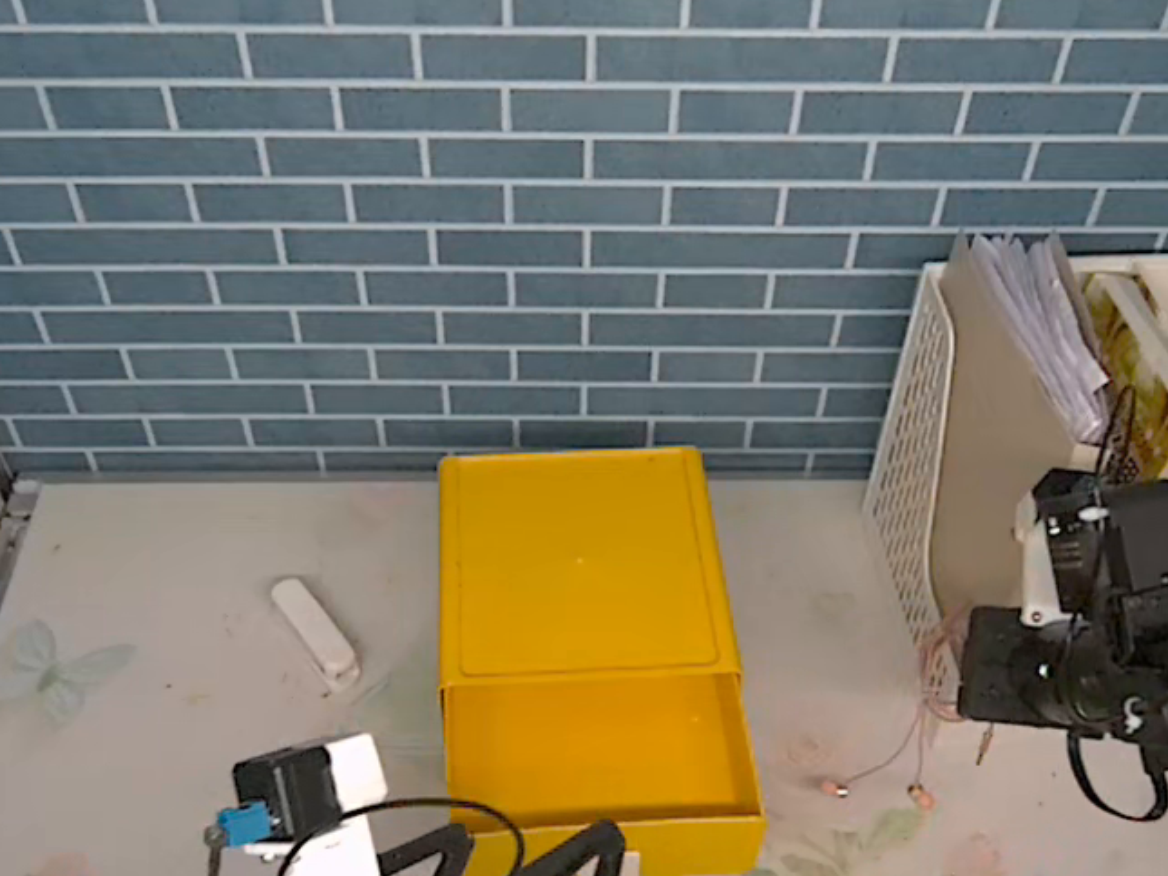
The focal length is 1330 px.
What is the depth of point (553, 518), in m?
0.904
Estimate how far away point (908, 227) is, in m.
1.068
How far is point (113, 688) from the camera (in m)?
1.087
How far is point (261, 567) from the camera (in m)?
1.176
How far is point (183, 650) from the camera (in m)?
1.102
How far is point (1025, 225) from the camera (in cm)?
106.6
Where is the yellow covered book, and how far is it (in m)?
(1165, 420), 0.912 m
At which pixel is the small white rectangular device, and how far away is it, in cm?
(325, 639), 108.3 cm
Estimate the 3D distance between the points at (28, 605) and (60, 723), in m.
0.134
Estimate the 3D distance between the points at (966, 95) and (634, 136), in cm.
24.6
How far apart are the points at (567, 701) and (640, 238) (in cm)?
41.3
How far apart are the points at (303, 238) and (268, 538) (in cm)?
27.1
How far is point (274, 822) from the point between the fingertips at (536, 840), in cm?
14.3
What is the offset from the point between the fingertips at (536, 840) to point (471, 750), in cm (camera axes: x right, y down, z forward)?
-5.0, -1.0, 26.7
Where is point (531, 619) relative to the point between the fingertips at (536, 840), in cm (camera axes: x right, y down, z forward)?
-1.1, -9.4, 25.7
